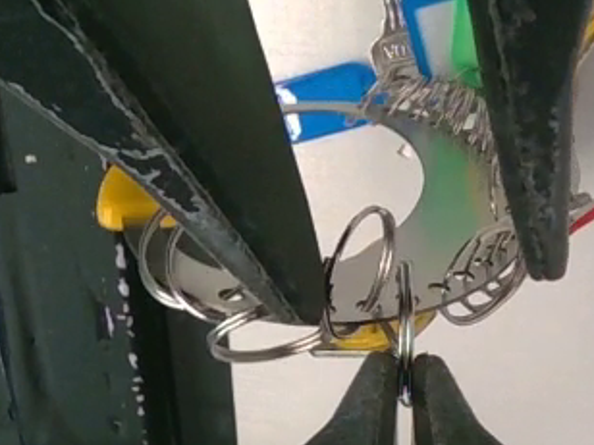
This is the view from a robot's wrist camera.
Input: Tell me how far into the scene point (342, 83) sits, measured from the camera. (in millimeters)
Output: 287 millimeters
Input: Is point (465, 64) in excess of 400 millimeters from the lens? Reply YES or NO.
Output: NO
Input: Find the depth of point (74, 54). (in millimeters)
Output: 80 millimeters
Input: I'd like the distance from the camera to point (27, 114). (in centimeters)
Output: 32.4 centimeters
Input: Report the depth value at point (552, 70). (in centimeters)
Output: 8.0 centimeters
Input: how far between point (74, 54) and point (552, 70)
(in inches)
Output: 1.8 inches
